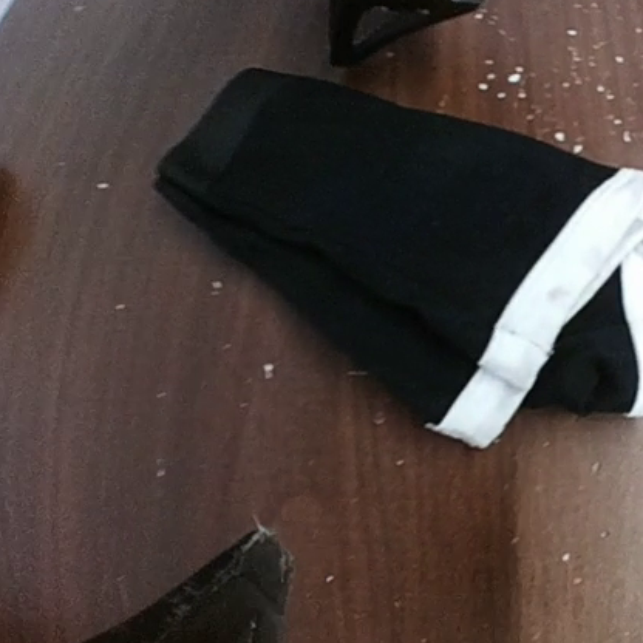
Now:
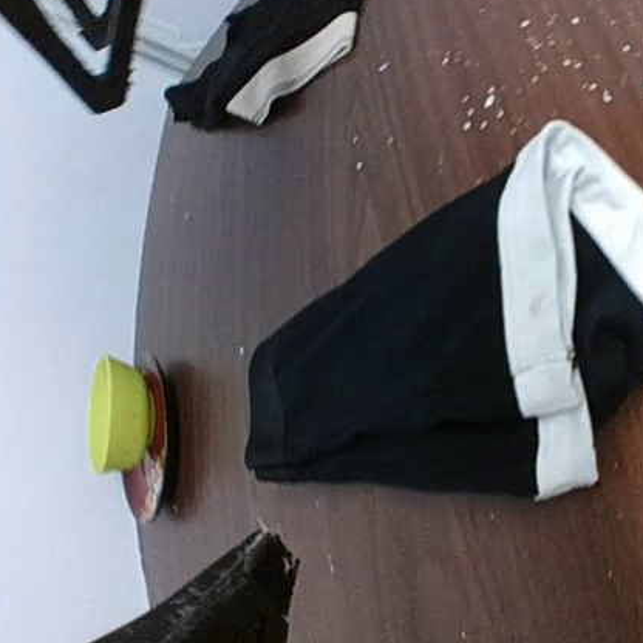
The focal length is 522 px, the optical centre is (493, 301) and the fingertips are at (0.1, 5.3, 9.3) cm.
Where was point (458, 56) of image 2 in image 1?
[493, 20]
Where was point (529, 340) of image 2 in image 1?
[530, 314]
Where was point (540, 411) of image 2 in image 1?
[490, 368]
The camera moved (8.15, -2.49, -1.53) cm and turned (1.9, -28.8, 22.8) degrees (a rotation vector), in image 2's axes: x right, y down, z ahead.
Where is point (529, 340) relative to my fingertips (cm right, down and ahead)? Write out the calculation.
Match in image 1: (530, 314)
Lens distortion: small
Without the rotation = (530, 314) rotated by (-1.9, 28.8, -22.8) degrees = (829, 258)
Shift in x = 829 - 529 = 300 px
Pixels from centre = 829 - 493 = 336 px
Depth = (focal length · move right - pixels from centre · move ahead) / shift = (522 · 8.15 - 336 · (-1.53)) / 300 = (4254.3 - (-514.08)) / 300 = 4768.38 / 300 = 15.9 cm
Right of the camera = (x - centre x) · depth / focal length = (529 - 493) · 15.9 / 522 = 1.1 cm
Down from the camera = (y - centre y) · depth / focal length = (340 - 301) · 15.9 / 522 = 1.2 cm
Offset = (right, down, depth) - fingertips = (1.1, 1.2, 15.9) - (0.1, 5.3, 9.3) = (1.0, -4.1, 6.6) cm
Between the fingers? no
